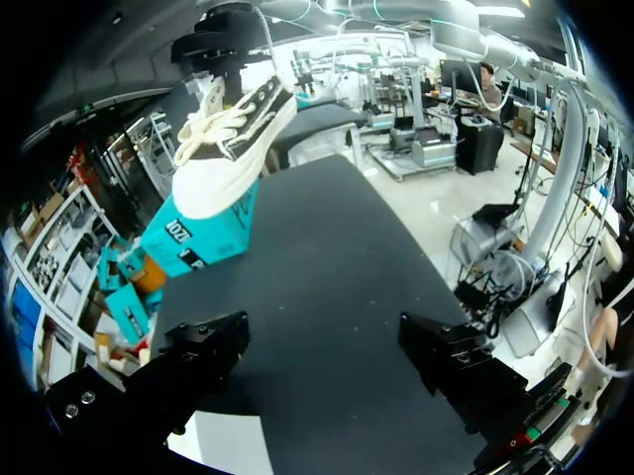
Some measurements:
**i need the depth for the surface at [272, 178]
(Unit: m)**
It's 0.778 m away.

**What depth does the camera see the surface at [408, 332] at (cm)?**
I'd say 9.0 cm.

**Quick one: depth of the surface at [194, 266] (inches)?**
Approximately 19.7 in.

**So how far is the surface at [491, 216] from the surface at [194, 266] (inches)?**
Estimated: 51.5 in.

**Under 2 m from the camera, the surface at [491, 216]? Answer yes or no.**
Yes.

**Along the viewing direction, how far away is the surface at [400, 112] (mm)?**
2692 mm, roughly.

